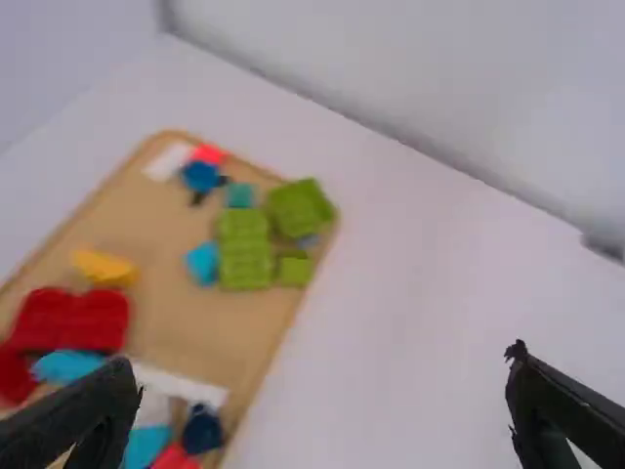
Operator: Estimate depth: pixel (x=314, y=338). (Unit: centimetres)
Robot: Maybe 40.2 cm.
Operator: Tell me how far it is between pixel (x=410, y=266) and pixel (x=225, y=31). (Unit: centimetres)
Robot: I'd say 45.4 cm.
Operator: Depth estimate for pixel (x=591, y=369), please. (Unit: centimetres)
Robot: Somewhere near 44.0 cm.
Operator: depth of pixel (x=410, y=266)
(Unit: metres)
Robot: Around 0.467 m.
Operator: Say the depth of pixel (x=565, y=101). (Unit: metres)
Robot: The depth is 0.457 m.
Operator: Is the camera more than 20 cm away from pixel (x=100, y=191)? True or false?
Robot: true
